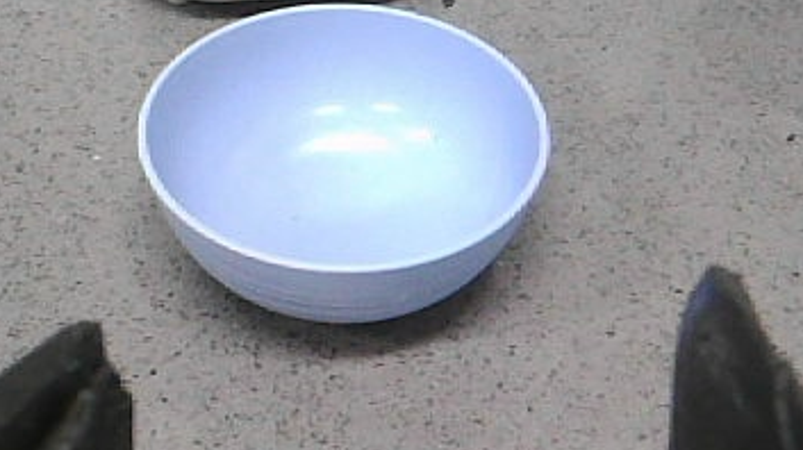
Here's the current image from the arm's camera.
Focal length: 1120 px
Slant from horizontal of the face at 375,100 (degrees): 53
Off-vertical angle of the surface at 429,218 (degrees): 71
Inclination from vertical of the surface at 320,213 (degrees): 81
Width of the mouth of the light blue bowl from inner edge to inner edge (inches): 5
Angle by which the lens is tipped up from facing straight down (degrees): 44
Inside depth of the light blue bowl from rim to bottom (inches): 2
